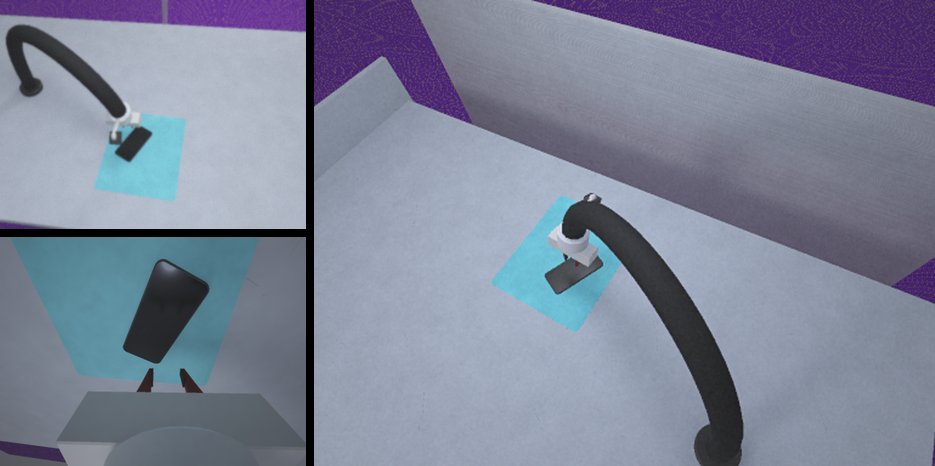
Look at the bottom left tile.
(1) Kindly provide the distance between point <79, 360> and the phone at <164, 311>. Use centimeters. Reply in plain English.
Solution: That's roughly 19 centimetres.
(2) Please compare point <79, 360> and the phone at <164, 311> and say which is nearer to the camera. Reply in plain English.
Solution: The phone at <164, 311>, it seems.
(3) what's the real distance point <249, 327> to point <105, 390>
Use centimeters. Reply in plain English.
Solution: Looks like 30 centimetres.
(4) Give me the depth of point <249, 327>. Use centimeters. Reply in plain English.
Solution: Its depth is about 19 centimetres.
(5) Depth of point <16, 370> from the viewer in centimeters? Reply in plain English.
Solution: Maybe 31 centimetres.
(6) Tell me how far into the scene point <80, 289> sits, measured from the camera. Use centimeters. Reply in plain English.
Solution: Maybe 18 centimetres.
